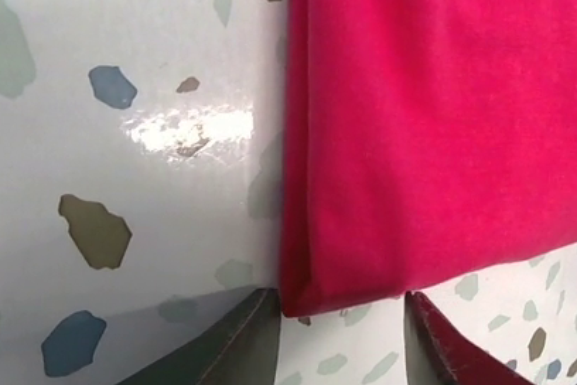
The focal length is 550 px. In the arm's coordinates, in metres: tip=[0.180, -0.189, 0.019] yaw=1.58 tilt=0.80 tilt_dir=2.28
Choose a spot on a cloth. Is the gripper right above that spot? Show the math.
Cloth: pixel (497, 20)
Spot straight below the gripper: (331, 294)
Error right in the picture ≈ 0.057 m
Error up in the picture ≈ 0.070 m
Picture right, in the arm's axes = (cos(yaw), sin(yaw)) = (cos(1.58), sin(1.58)) = (-0.009, 1.000)
Picture up, in the arm's axes = (-sin(yaw), cos(yaw)) = (-1.000, -0.009)
Move = error right × picture right + error up × picture up = 0.057 × (-0.009, 1.000) + 0.070 × (-1.000, -0.009) = (-0.071, 0.056) m
Goal = tip + move = (0.180, -0.189) + (-0.071, 0.056) = (0.109, -0.133) m
Distance to move = √((-0.071)² + 0.056²) = 0.090 m
Lined up (within 0.02 m)? 0.090 ≥ 0.02, so no
